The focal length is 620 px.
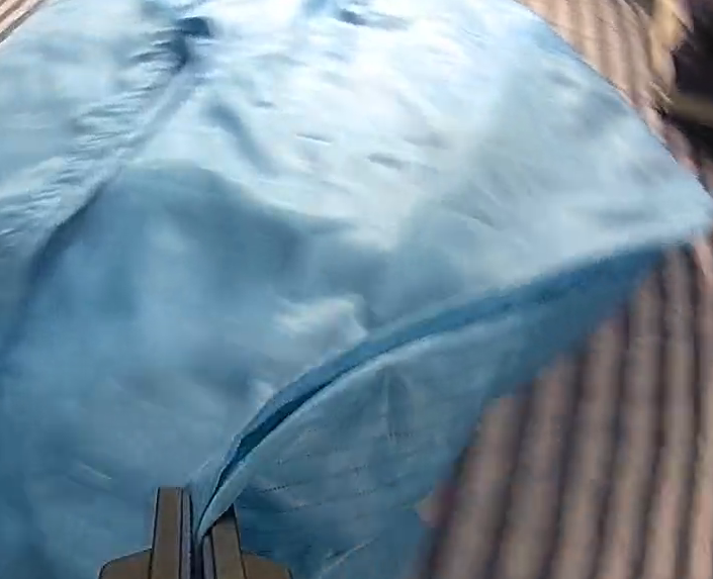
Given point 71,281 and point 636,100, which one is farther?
point 636,100

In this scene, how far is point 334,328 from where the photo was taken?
262 millimetres

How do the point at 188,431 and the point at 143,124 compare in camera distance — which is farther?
the point at 143,124

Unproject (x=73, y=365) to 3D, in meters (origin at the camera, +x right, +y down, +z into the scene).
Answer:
(-0.120, 0.032, 0.247)

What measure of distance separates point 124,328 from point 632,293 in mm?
256

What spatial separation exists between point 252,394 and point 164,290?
0.221 feet

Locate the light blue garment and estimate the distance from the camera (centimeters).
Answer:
[137,205], 29.8 centimeters

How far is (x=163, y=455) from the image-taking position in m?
0.226

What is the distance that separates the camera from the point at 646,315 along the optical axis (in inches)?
12.09

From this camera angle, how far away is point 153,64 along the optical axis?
0.369 m

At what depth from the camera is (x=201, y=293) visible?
0.274 metres

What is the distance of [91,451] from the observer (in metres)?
0.224

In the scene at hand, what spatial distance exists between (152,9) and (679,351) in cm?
40.5

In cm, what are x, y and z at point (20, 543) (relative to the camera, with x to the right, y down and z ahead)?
(-12.2, 9.6, 19.6)

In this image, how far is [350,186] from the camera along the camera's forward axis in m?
0.317

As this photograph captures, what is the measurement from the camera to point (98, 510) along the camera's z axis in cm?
20.8

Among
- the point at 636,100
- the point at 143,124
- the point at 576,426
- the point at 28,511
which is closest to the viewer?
the point at 28,511

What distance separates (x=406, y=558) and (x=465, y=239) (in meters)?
0.147
